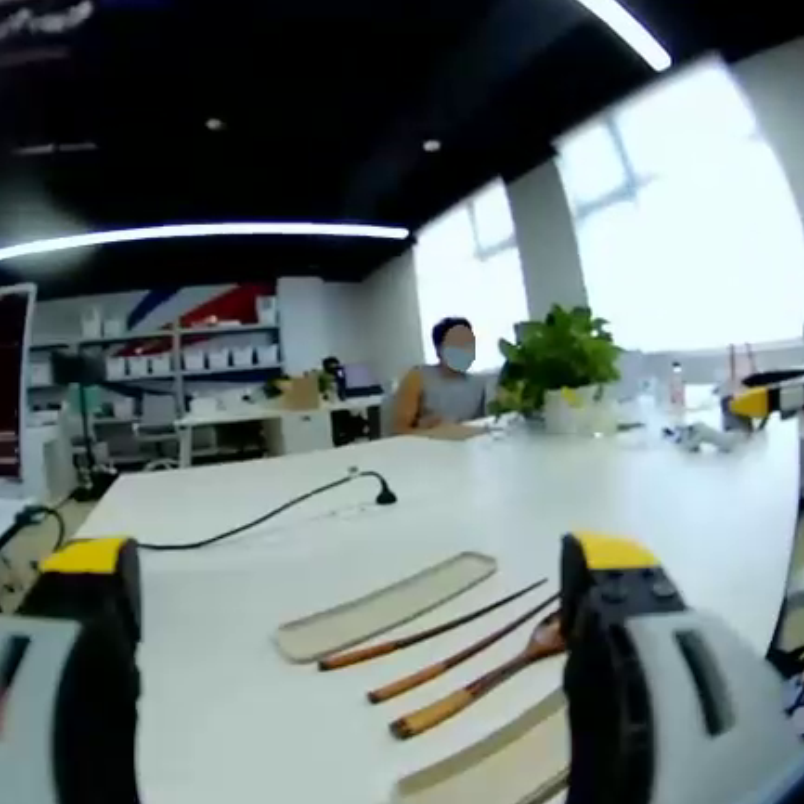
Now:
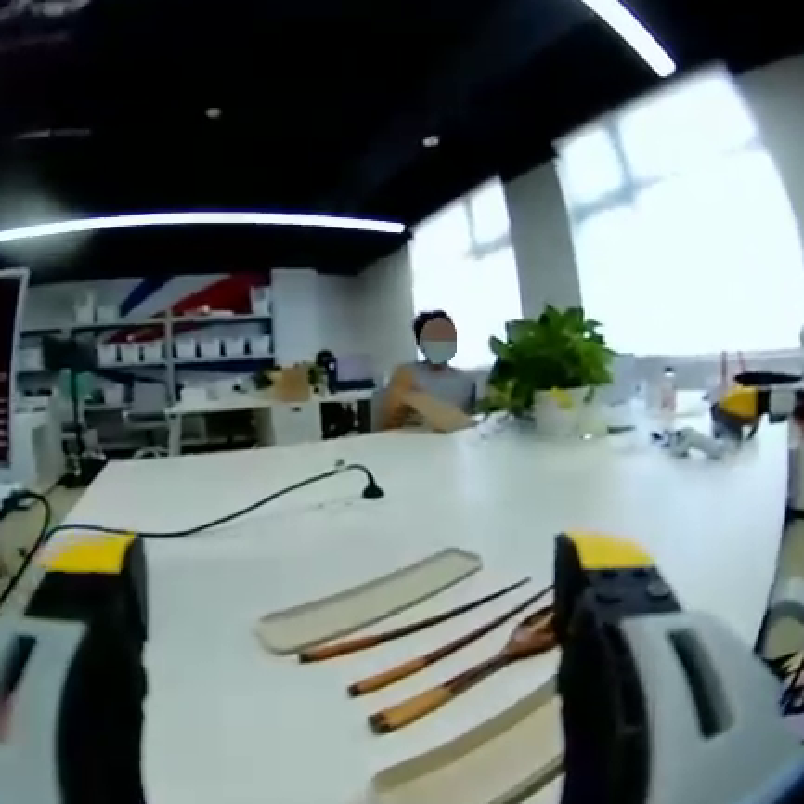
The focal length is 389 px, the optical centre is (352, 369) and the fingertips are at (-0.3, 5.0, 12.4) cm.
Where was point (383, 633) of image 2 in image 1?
[401, 639]
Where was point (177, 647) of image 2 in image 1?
[191, 655]
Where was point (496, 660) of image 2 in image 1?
[516, 662]
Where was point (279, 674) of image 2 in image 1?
[298, 683]
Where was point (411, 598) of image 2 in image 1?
[428, 603]
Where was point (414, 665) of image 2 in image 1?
[434, 670]
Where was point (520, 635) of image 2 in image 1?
[540, 636]
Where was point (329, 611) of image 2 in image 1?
[347, 619]
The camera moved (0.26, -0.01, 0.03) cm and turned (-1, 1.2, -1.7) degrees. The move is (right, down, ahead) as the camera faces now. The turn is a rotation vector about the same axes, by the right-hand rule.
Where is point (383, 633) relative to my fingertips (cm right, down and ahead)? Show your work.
Same point in image 1: (401, 639)
Lens distortion: too large to triangulate
Estimated depth: about 26.4 cm
Right of the camera: about 2.5 cm
Down from the camera: about 21.5 cm
From the fingertips = (right, down, depth) - fingertips = (2.5, 21.5, 26.4) - (-0.3, 5.0, 12.4) = (2.8, 16.5, 14.0) cm
If I closed now, would that point be between the fingertips? no
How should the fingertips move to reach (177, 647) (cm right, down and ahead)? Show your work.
Same point in image 1: (191, 655)
Lens distortion: too large to triangulate
Estimated depth: about 23.5 cm
Right of the camera: about -14.4 cm
Down from the camera: about 22.8 cm
From the fingertips = (right, down, depth) - fingertips = (-14.4, 22.8, 23.5) - (-0.3, 5.0, 12.4) = (-14.1, 17.8, 11.1) cm
If I closed now, would that point be between the fingertips? no
